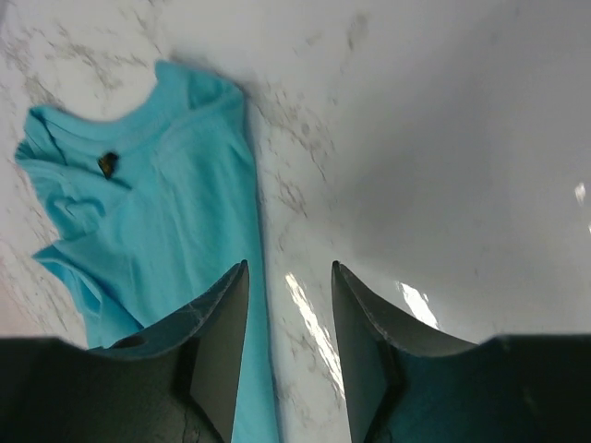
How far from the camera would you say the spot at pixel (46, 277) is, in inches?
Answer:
14.5 inches, roughly.
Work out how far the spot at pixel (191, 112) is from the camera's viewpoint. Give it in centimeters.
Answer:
16.6 centimeters from the camera.
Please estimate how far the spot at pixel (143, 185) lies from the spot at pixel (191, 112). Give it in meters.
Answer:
About 0.081 meters, straight-line.
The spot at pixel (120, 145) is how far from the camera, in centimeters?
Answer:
It's about 22.9 centimeters away.
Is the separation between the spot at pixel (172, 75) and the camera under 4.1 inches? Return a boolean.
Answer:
False
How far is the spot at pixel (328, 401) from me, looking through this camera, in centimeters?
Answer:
Somewhere near 19.1 centimeters.
